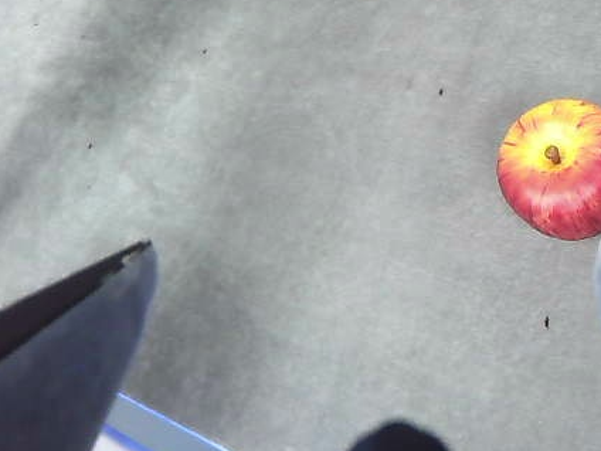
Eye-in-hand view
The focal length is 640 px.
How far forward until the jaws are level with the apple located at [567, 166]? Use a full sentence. To be level with the apple located at [567, 166], the gripper must still advance 7.0 inches.
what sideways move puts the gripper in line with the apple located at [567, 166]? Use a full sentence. Lining my fingers up with the apple located at [567, 166] takes a sideways move of 3.5 inches right.
